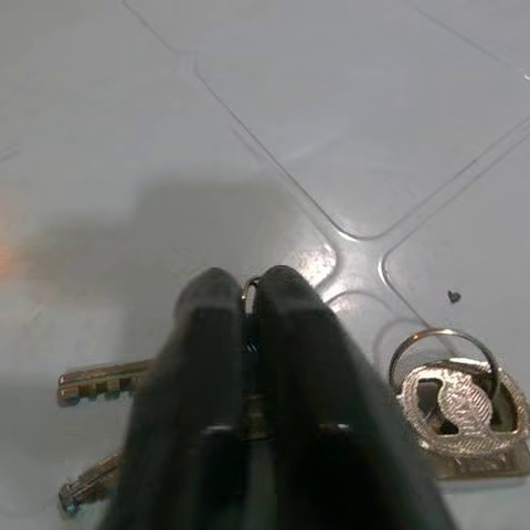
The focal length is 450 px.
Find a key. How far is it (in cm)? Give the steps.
Location: (473, 436)
Endpoints: (463, 358), (468, 479)
Size in the image = √((468 - 463)² + (479 - 358)²) = 121 px
Real size ≈ 2.6 cm
Distance = focal length × real size / size in the image = 450 × 2.6 / 121 = 9.7 cm
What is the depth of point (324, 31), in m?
0.205
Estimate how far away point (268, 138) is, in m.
0.162
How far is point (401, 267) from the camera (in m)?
0.126
